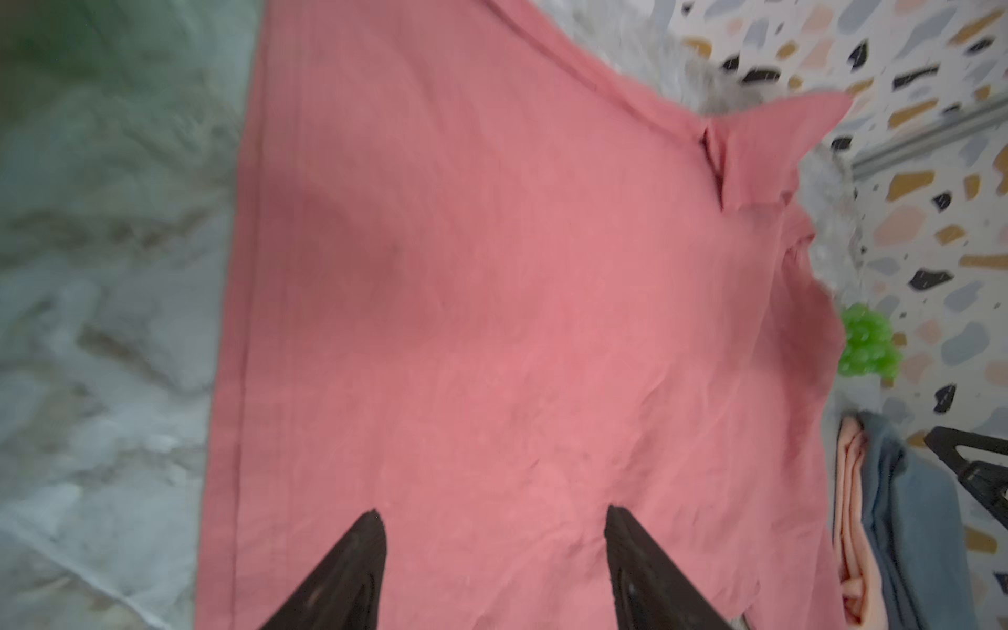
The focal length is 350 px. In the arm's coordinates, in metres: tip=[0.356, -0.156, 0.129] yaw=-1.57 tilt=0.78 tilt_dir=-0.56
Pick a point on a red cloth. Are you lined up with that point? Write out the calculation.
Red cloth: pixel (533, 331)
Spot straight below the gripper: (395, 458)
Offset right in the image ≈ 0.094 m
Offset up in the image ≈ 0.074 m
Image right, in the arm's axes = (cos(yaw), sin(yaw)) = (cos(-1.57), sin(-1.57)) = (0.001, -1.000)
Image up, in the arm's axes = (-sin(yaw), cos(yaw)) = (1.000, 0.001)
Move = offset right × image right + offset up × image up = 0.094 × (0.001, -1.000) + 0.074 × (1.000, 0.001) = (0.074, -0.094) m
Target = tip + move = (0.356, -0.156) + (0.074, -0.094) = (0.430, -0.250) m
Length of the move = √(0.074² + (-0.094)²) = 0.120 m
Lined up (within 0.02 m)? 0.120 ≥ 0.02, so no
